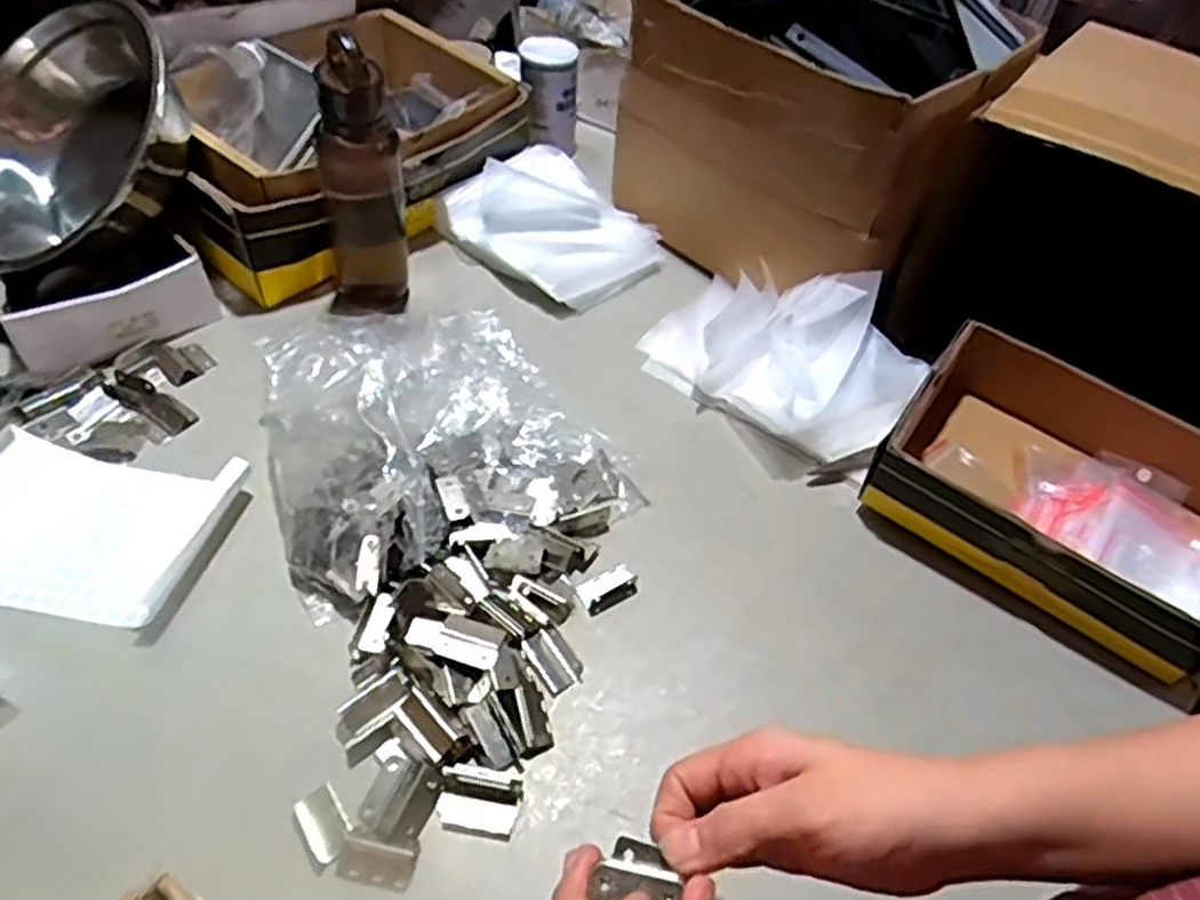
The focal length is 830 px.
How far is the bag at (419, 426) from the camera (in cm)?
63.1
